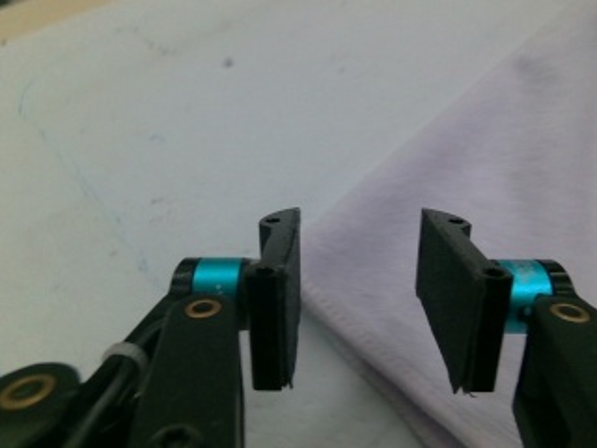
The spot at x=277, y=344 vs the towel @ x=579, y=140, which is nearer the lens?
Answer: spot at x=277, y=344
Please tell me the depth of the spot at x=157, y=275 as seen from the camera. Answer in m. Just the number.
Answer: 0.148
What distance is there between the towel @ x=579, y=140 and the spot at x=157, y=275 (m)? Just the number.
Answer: 0.189
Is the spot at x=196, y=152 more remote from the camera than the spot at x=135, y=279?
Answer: yes
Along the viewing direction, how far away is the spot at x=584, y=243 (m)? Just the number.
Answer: 0.149
